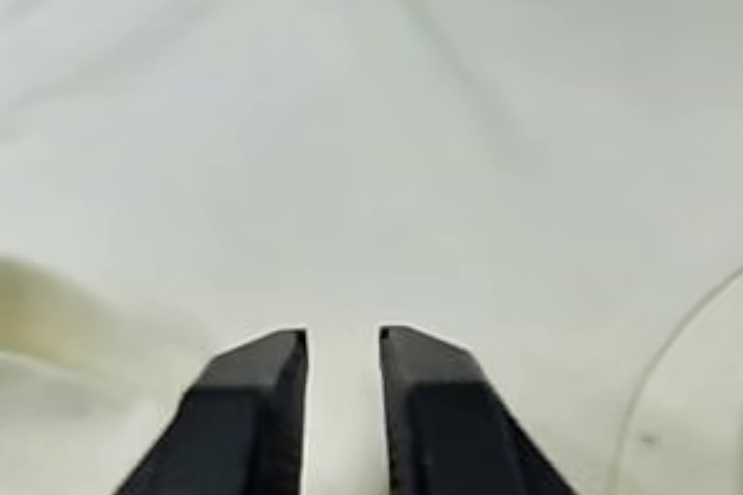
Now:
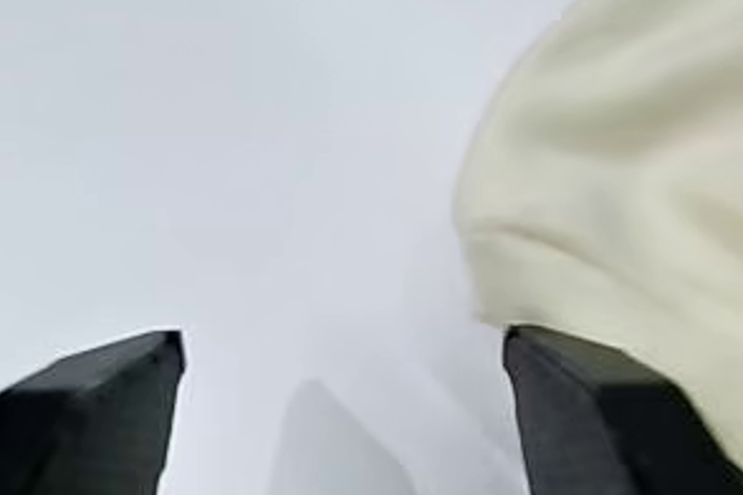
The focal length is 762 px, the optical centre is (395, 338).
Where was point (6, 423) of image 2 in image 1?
on the gripper
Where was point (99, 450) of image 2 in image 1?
on the gripper
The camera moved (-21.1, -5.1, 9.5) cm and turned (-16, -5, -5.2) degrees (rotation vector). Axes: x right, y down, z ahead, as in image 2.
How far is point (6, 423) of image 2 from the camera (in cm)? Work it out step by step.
Same point in image 1: it moves with the camera, so can't triangulate
Depth ≈ 6.9 cm
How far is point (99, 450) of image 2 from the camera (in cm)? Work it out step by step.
Same point in image 1: it moves with the camera, so can't triangulate
Depth ≈ 7.5 cm
